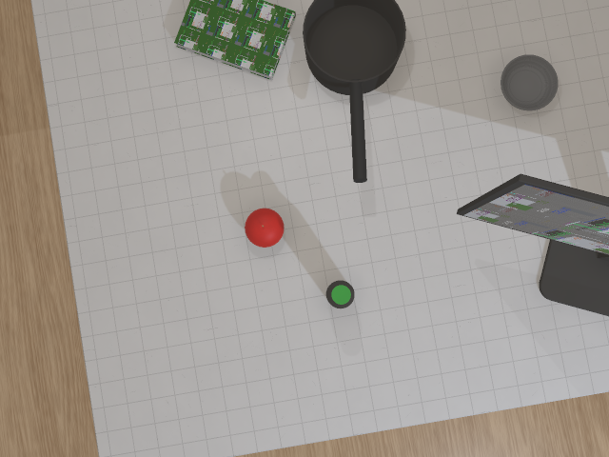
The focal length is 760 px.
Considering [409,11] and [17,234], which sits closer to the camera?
[409,11]

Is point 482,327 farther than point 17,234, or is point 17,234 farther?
point 17,234

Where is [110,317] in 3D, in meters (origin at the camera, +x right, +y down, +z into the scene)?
(-0.336, 0.154, 1.310)

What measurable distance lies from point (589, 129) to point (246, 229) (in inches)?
24.44

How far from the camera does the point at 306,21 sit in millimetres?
1258

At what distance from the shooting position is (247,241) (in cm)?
131.5

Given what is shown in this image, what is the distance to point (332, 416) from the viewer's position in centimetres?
128.9

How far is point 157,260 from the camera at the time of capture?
1.316 m

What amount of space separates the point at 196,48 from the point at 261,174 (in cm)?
24.8

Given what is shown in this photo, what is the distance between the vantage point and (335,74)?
1.330 m

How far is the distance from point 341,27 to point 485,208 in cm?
48.3

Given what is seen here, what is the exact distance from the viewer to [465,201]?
51.65 inches

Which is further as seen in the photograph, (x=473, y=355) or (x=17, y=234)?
(x=17, y=234)

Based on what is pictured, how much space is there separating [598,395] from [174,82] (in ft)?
4.854

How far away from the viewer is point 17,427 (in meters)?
2.125

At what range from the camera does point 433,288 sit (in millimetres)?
1302

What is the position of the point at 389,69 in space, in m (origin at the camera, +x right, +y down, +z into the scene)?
(0.140, -0.262, 1.240)
